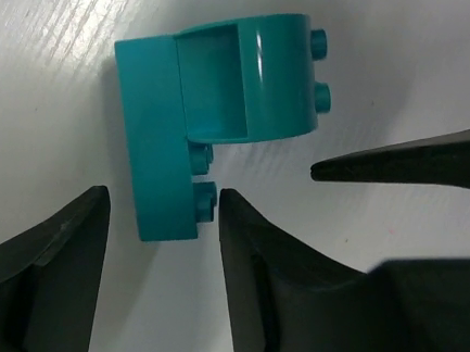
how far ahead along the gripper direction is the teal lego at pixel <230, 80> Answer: For the fingertips to be even with the teal lego at pixel <230, 80>, the arm must advance 0.7 cm.
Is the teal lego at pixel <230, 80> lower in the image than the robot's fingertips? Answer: No.
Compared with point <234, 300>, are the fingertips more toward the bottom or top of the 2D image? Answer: The fingertips are nearer the top of the 2D image than point <234, 300>.
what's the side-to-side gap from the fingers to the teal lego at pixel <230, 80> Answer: Measured left/right from the fingertips, the teal lego at pixel <230, 80> sits 2.0 cm to the right.
